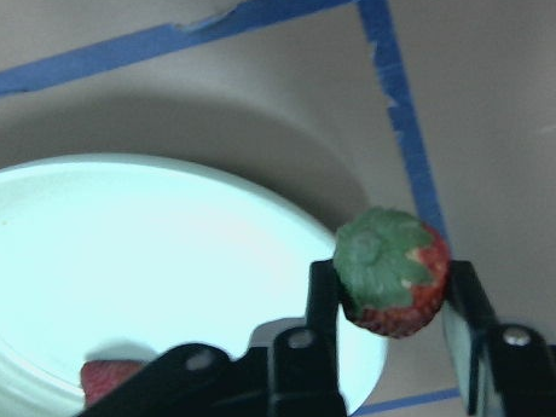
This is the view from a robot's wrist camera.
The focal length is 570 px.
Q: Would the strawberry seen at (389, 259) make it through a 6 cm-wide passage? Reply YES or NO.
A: YES.
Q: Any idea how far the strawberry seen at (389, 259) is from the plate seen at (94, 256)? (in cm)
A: 14.6 cm.
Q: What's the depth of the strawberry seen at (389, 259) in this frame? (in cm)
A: 13.4 cm.
